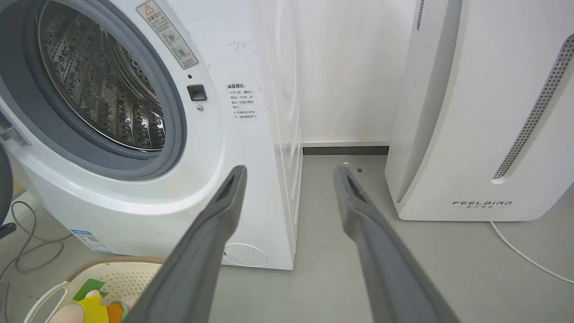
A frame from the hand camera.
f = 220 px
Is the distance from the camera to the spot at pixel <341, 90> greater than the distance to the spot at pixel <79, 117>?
yep
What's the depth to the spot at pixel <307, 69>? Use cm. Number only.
75.4
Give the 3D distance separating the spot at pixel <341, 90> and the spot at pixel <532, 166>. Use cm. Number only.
54.2
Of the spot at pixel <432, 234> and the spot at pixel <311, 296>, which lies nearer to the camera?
spot at pixel <311, 296>
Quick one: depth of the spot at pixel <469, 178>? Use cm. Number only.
50.6
